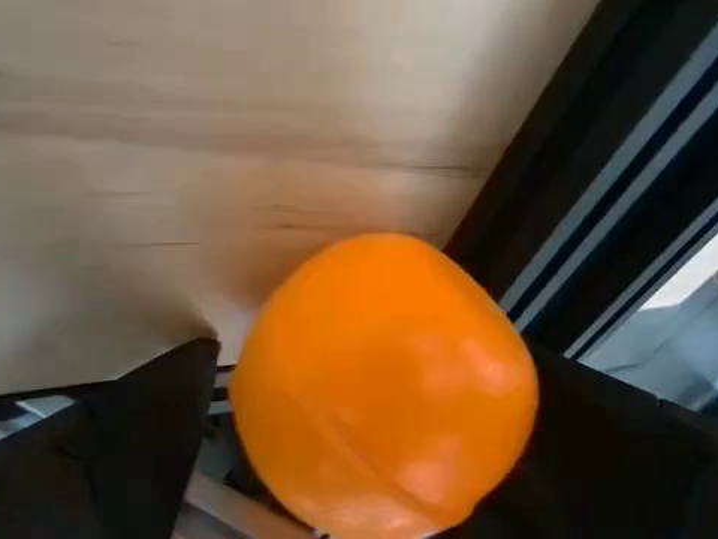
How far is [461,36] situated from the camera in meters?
0.094

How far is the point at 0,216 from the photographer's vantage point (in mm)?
73

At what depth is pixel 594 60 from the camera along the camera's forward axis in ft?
0.340

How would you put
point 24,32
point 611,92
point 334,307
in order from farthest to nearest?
point 611,92, point 334,307, point 24,32

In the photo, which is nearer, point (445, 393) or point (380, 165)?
point (445, 393)

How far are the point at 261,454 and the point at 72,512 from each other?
33 mm

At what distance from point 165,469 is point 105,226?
0.146 feet

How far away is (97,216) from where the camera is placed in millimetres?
82

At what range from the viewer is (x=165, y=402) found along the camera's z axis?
8.0 cm

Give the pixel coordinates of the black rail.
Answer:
[618, 195]

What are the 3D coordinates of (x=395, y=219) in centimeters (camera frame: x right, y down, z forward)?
(0.8, -1.2, 11.8)

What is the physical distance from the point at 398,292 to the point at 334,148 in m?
0.034

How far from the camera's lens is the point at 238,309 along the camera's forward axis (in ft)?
0.377

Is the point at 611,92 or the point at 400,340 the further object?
the point at 611,92

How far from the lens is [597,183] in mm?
108

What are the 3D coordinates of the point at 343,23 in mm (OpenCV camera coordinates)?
(-3, -42, 82)

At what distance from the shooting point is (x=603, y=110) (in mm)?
104

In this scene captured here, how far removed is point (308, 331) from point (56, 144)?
50 millimetres
